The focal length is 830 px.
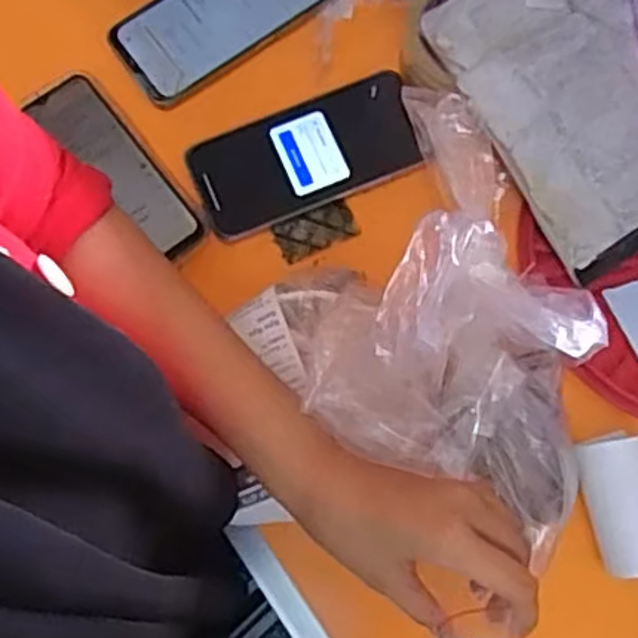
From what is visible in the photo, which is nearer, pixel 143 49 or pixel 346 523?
pixel 346 523

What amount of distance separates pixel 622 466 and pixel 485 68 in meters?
0.267

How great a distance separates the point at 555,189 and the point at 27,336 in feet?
1.277

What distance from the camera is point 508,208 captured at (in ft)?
1.812

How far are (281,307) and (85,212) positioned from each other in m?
0.133

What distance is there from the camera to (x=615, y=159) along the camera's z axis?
1.808ft

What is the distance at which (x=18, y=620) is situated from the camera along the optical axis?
0.252 metres

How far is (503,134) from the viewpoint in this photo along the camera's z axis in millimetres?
531

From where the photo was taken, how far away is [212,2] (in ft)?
2.035

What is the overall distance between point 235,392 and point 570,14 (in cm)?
35.8

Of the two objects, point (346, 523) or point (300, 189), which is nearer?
point (346, 523)

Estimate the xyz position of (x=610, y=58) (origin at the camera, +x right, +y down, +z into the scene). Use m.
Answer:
(0.202, -0.181, 0.564)

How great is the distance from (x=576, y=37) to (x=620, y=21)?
0.125 ft

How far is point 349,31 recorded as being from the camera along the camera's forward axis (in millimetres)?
615

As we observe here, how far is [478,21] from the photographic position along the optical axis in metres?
0.541

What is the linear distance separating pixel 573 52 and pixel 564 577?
352 mm

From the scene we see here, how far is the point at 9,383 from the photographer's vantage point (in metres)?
0.241

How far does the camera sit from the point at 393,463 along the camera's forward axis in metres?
0.402

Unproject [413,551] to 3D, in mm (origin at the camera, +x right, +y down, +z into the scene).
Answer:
(44, 106, 389)

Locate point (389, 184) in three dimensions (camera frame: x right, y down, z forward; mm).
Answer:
(51, -98, 593)
